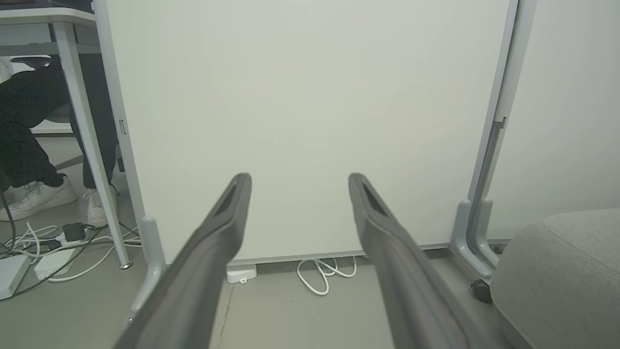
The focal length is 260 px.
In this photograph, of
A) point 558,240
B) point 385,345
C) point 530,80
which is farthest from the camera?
point 530,80

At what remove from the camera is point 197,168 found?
0.68 metres

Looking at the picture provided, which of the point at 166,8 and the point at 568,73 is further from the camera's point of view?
the point at 568,73

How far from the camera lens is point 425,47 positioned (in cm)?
63.1

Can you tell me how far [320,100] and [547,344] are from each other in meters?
0.68

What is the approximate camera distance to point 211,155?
0.67m

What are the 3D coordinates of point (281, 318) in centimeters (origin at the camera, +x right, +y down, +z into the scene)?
(-7.4, 38.6, 70.1)

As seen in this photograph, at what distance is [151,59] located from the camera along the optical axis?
1.861 ft

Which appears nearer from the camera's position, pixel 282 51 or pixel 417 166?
pixel 282 51

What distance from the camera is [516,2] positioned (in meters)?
0.61

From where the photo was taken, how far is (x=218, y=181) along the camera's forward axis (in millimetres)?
695

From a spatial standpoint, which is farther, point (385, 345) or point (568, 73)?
point (568, 73)

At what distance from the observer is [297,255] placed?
2.681ft

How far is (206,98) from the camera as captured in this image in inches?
24.17

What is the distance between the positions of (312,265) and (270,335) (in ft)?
0.90

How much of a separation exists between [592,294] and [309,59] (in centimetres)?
69.4

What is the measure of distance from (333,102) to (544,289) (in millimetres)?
586

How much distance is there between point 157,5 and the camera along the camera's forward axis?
529mm

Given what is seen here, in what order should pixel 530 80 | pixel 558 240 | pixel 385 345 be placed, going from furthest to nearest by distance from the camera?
pixel 530 80 → pixel 385 345 → pixel 558 240

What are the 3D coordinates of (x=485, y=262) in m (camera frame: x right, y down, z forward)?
(0.571, 0.286, 0.832)

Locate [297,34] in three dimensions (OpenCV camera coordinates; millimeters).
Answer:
(-29, -330, 584)

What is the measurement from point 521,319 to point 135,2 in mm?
1061

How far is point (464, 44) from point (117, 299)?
1198 mm
